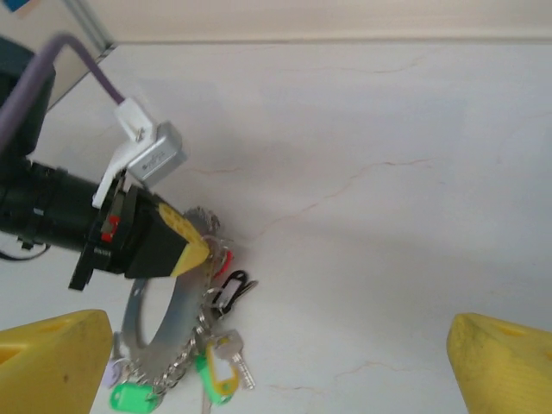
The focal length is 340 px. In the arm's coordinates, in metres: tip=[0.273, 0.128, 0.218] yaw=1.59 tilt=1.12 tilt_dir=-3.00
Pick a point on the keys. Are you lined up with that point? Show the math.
Keys: at (222, 366)
Spot straight below the gripper: (344, 410)
Offset right in the picture ≈ -0.100 m
Offset up in the picture ≈ 0.034 m
Picture right, in the arm's axes = (cos(yaw), sin(yaw)) = (cos(1.59), sin(1.59)) = (-0.019, 1.000)
Picture up, in the arm's axes = (-sin(yaw), cos(yaw)) = (-1.000, -0.019)
Move = offset right × picture right + offset up × picture up = -0.100 × (-0.019, 1.000) + 0.034 × (-1.000, -0.019) = (-0.032, -0.101) m
Goal = tip + move = (0.273, 0.128) + (-0.032, -0.101) = (0.241, 0.027) m
Length of the move = √((-0.032)² + (-0.101)²) = 0.106 m
Lined up (within 0.02 m)? 0.106 ≥ 0.02, so no
